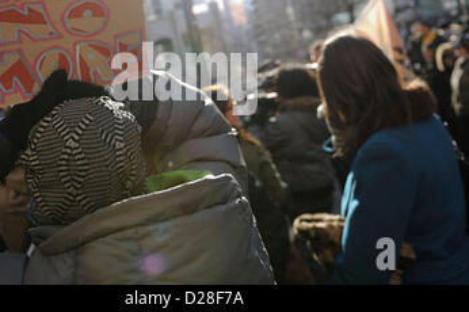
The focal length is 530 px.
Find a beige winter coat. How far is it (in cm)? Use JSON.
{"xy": [157, 240], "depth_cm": 82.3}
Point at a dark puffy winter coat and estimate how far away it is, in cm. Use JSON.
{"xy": [302, 156], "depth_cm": 246.2}
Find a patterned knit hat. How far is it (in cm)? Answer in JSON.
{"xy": [83, 160], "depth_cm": 88.5}
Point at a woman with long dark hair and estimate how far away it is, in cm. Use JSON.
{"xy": [392, 171], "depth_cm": 121.8}
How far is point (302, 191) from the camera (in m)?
2.452
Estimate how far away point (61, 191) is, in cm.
89.4
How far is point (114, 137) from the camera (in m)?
0.918
